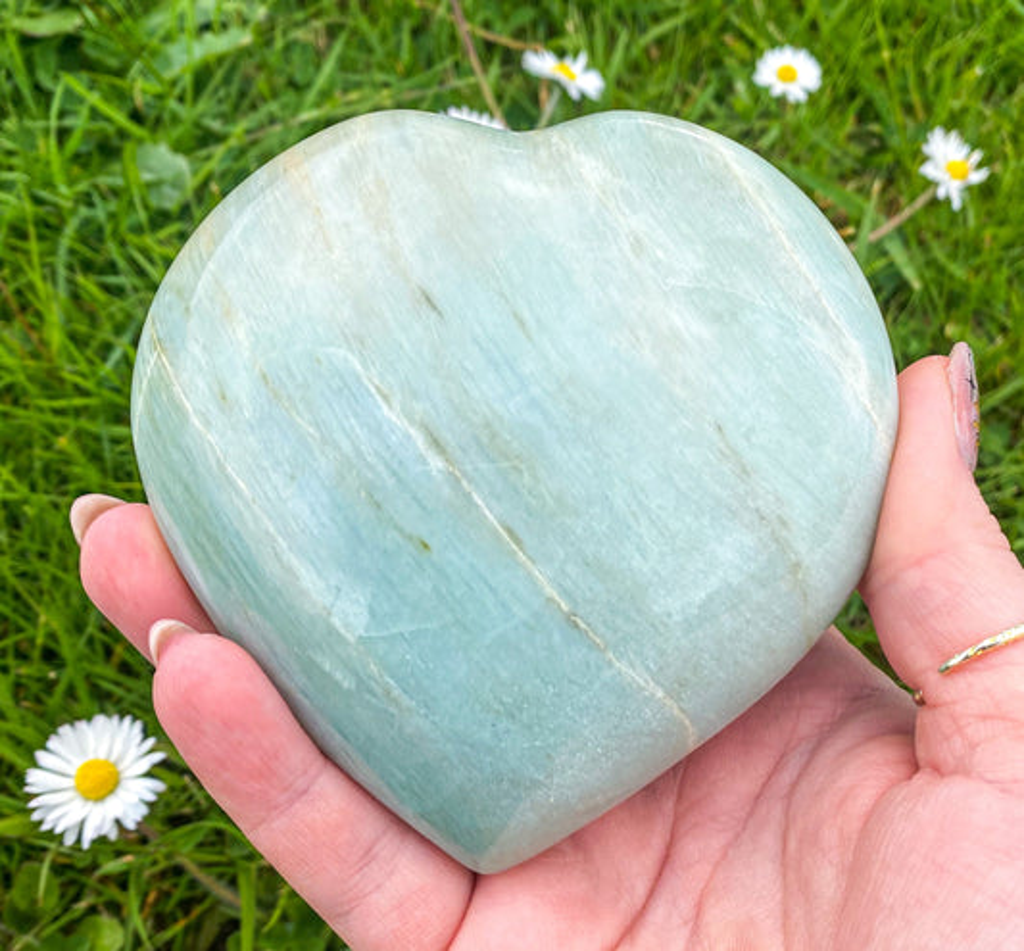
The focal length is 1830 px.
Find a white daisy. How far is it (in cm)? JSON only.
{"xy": [93, 779], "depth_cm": 28.0}
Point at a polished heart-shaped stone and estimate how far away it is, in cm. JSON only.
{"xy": [513, 452], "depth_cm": 24.1}
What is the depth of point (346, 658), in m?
0.243
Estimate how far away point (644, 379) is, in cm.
24.3
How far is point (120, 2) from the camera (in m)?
0.360
